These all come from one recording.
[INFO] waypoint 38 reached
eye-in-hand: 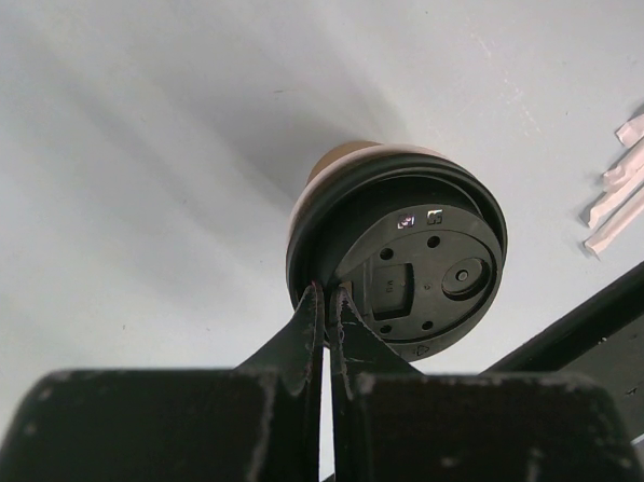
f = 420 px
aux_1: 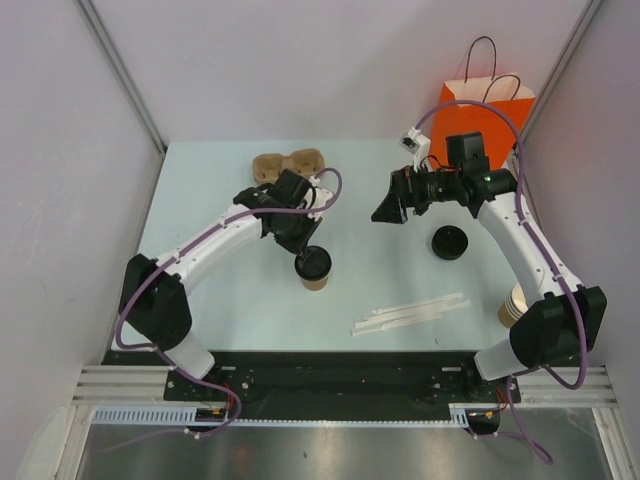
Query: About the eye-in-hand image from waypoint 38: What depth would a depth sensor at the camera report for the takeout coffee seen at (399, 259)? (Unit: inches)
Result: 5.8
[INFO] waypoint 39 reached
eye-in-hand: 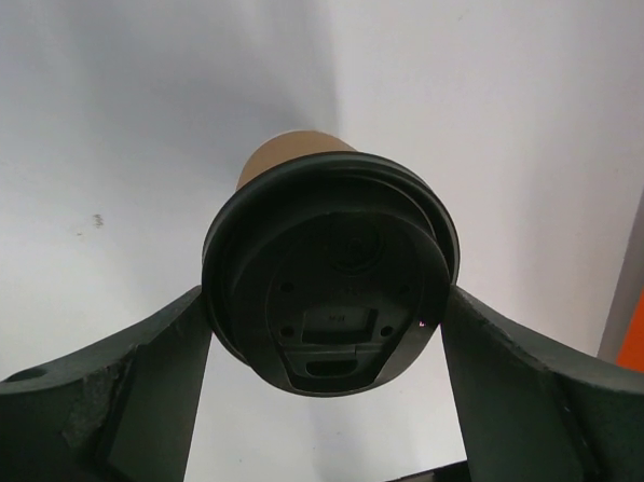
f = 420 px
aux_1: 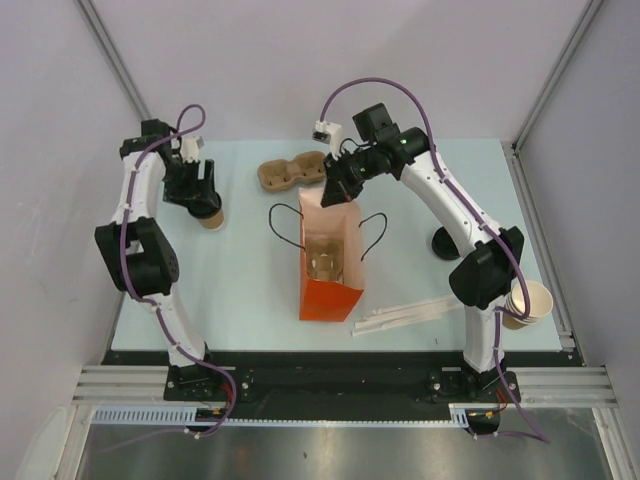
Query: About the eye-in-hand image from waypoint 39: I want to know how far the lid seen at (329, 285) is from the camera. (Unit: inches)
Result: 5.0
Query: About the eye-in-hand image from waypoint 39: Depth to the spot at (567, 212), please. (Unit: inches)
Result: 10.3
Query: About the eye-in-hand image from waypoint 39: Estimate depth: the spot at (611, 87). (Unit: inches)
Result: 8.7
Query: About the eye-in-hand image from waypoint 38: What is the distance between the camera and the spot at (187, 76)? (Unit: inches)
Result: 9.0
